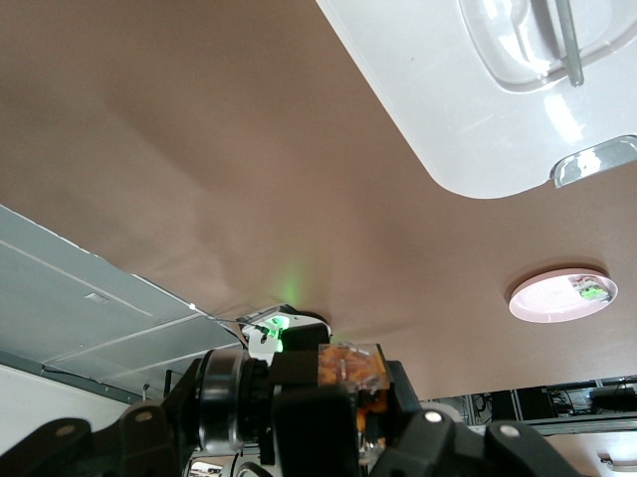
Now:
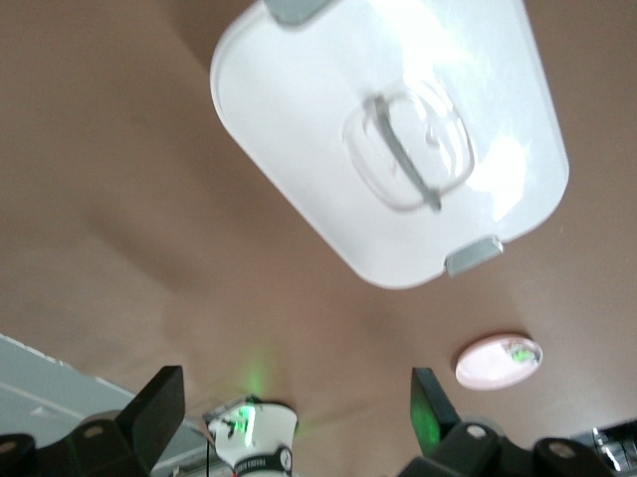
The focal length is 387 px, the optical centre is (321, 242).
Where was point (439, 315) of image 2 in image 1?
[505, 239]
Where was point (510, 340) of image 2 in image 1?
[581, 276]
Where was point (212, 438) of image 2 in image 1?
[245, 340]
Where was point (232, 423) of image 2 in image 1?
[265, 330]
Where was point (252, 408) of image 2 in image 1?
[286, 318]
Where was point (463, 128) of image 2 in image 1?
out of view
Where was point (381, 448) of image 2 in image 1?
[412, 367]
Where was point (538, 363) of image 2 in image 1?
[609, 301]
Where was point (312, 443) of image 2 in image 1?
hidden
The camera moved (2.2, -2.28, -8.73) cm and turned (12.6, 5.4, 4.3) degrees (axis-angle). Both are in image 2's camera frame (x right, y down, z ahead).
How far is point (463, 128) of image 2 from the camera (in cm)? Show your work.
Match in image 1: out of view, so can't triangulate
Depth ≈ 33.4 cm
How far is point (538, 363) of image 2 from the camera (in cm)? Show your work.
Match in image 1: (609, 301)
Lens distortion: small
Without the rotation = (609, 301) rotated by (-12.6, -5.4, -4.3) degrees = (575, 365)
Shift in x = 575 − 538 = 37 px
Pixels from centre = 575 − 321 = 254 px
Depth = (focal length × move right − pixels from centre × move ahead) / shift = (387 × 2.2 − 254 × (-8.73)) / 37 = (851.4 − (-2217.42)) / 37 = 3068.82 / 37 = 82.9 cm
